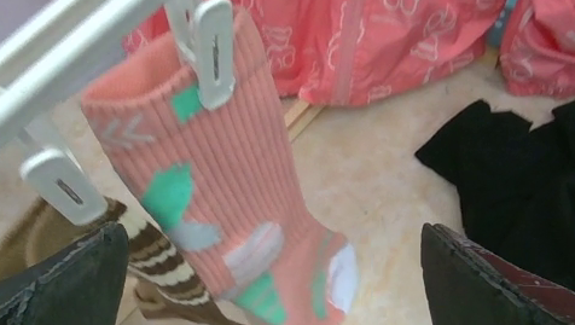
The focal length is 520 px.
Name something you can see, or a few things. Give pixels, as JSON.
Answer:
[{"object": "pink sock", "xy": [224, 184]}, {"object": "brown-and-white striped sock", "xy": [181, 285]}]

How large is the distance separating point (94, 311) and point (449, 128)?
48.4 centimetres

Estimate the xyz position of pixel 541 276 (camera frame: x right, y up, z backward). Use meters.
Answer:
(0.199, -0.089, -0.412)

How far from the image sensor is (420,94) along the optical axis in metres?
0.620

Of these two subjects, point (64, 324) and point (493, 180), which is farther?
point (493, 180)

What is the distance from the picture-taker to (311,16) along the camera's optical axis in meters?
0.538

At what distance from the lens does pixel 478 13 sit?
0.535 m

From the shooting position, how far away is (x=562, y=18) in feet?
1.530

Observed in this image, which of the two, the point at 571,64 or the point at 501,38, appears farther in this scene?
the point at 501,38

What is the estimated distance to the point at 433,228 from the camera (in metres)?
0.142

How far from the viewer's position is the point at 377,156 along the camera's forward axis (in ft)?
1.911

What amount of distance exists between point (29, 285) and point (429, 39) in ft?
1.657

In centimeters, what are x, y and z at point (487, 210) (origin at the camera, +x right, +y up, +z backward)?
(18.0, -4.4, -47.5)

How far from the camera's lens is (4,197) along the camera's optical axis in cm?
62.5

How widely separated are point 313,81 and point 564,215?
0.929ft

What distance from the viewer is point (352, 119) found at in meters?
0.615

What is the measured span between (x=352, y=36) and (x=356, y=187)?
0.519 feet

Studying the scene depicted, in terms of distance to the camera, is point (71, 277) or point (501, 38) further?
point (501, 38)
